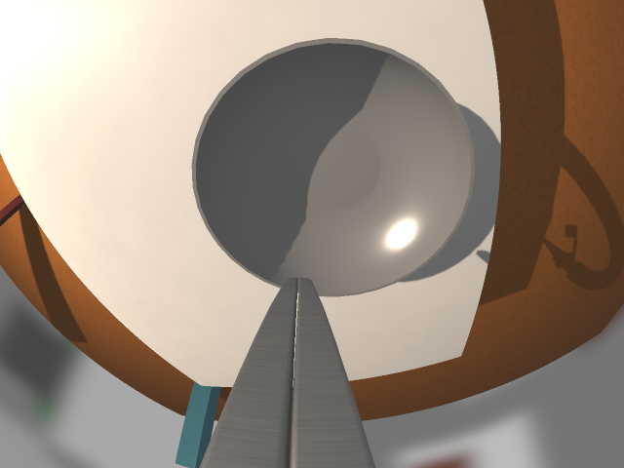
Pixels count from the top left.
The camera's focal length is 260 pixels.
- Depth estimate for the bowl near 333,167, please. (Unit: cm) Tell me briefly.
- Roughly 20.6 centimetres from the viewpoint.
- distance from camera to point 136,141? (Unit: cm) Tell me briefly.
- Maybe 19.3 centimetres.
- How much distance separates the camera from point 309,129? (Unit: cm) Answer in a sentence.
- It's roughly 18.8 centimetres from the lens.
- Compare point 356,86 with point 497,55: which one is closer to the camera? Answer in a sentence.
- The nearer one is point 356,86.
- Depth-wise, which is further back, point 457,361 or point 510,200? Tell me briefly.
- Looks like point 457,361.
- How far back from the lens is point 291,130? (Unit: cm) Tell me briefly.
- Depth: 18.8 centimetres.
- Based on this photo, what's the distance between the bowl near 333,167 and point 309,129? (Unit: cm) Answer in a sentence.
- The distance is about 3.7 centimetres.
